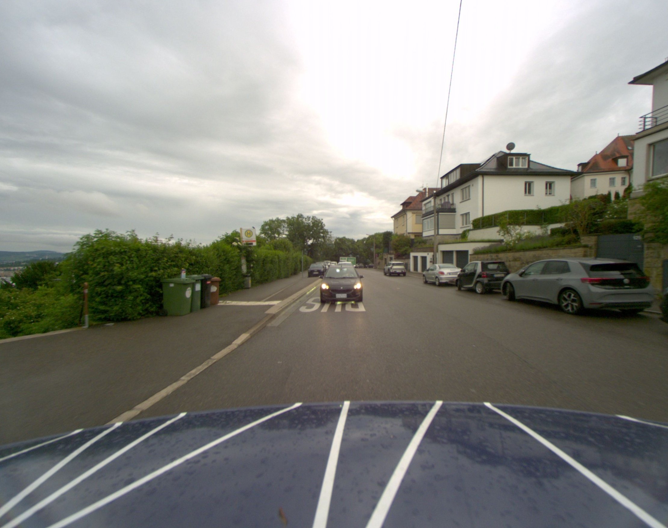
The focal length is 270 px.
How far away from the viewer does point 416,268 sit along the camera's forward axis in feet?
117

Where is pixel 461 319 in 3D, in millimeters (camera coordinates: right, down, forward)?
(3498, 1509, 7262)

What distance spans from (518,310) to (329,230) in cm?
6617

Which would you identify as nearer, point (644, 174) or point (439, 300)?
point (439, 300)

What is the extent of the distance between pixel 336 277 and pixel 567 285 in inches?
323

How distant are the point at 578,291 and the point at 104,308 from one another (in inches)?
454

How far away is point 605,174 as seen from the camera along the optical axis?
44.1m

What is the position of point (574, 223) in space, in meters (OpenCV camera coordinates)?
(12.87, -2.15, 13.92)

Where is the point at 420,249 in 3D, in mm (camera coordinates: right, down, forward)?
(10914, -1868, 33746)

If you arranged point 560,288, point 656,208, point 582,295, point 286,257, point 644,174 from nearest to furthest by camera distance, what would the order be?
point 582,295
point 560,288
point 656,208
point 644,174
point 286,257

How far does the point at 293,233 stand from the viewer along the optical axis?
66056 mm

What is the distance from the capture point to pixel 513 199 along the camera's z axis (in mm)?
29665

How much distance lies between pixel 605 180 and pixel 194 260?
207ft

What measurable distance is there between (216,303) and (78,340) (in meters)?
3.81

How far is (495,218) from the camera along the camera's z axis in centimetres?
2320

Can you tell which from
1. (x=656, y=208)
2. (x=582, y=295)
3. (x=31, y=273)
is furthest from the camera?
(x=31, y=273)

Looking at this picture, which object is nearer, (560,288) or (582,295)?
(582,295)

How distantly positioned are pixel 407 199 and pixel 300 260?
1308 inches

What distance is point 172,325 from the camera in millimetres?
7107

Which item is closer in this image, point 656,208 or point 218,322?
point 218,322

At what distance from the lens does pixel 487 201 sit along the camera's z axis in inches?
1169

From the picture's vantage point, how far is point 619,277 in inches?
253

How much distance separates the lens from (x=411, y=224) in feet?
179
